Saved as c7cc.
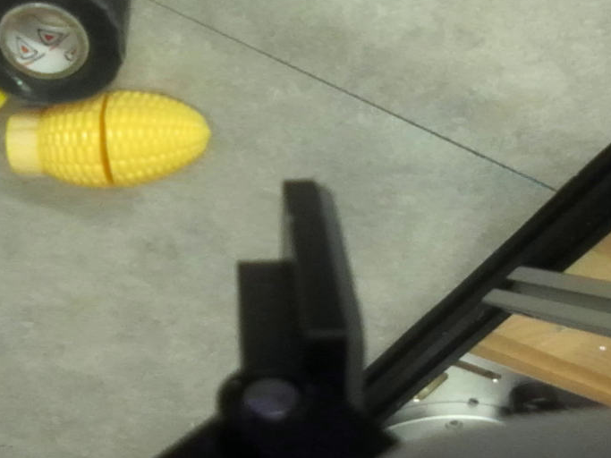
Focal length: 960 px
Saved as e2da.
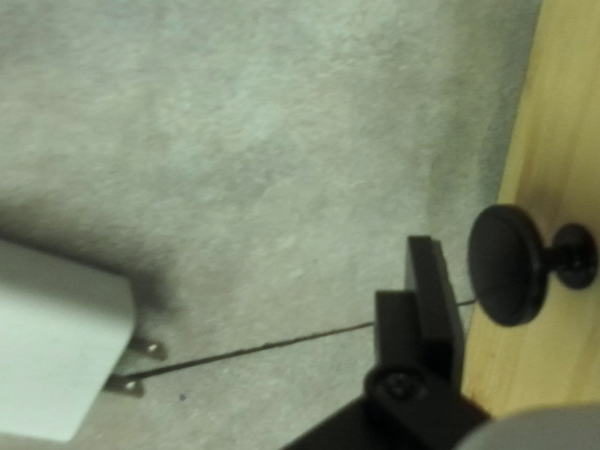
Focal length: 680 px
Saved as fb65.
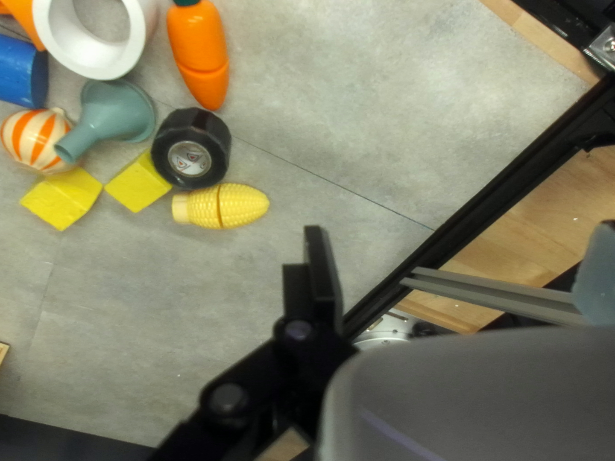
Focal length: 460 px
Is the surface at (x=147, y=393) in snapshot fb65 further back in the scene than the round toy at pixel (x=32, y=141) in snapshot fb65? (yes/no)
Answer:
yes
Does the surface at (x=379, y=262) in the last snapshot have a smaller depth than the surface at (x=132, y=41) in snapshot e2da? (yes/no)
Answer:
no
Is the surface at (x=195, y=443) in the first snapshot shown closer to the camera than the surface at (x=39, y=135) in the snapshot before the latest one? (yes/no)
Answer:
yes
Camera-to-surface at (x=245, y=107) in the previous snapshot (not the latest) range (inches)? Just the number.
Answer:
6.7
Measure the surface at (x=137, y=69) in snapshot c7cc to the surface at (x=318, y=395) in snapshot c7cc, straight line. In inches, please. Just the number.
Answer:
11.3
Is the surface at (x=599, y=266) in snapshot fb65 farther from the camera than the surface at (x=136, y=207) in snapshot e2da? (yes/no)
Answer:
no
